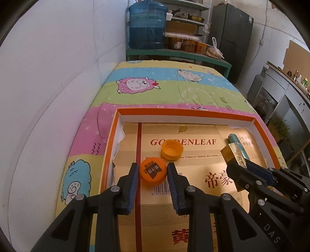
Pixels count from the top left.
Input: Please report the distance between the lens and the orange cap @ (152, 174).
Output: 116 millimetres
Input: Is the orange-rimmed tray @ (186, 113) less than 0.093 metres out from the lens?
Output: no
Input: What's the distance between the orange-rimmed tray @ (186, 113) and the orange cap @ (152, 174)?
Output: 124 millimetres
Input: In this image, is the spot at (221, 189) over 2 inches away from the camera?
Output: yes
